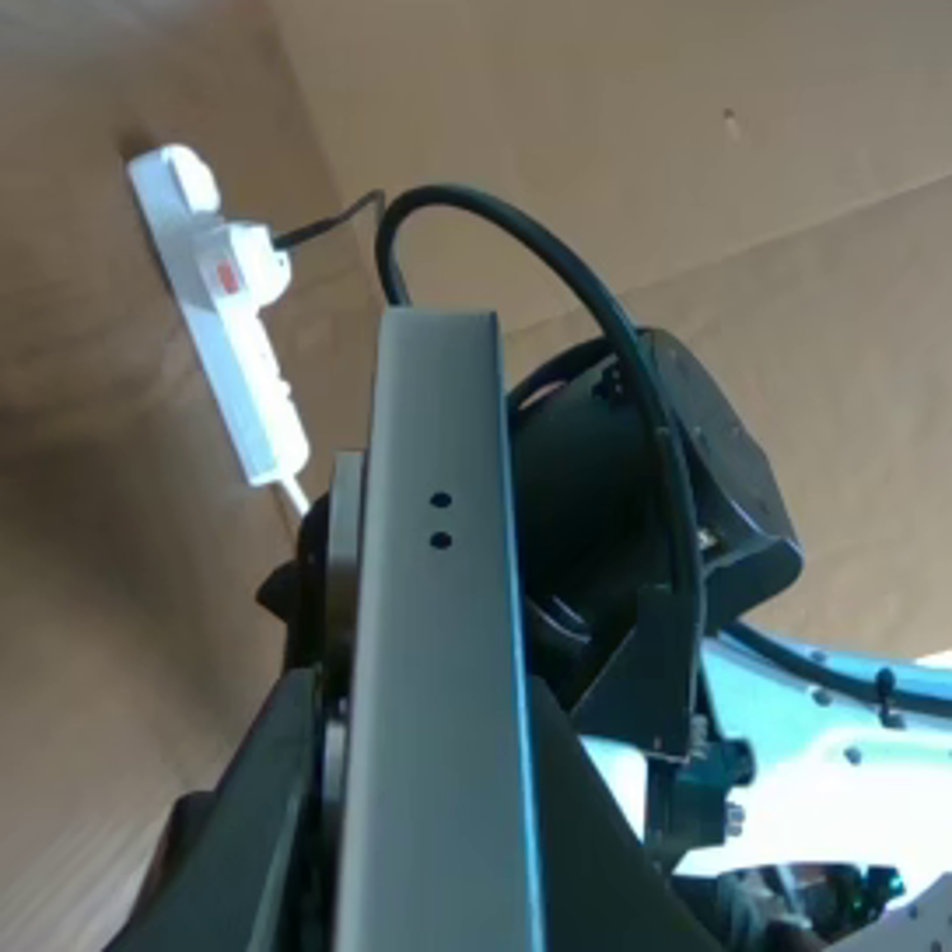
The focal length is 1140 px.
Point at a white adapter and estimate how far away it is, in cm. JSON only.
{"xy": [225, 271], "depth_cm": 66.7}
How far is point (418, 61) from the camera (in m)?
1.06
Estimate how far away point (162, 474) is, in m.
0.59
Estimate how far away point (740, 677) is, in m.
0.32
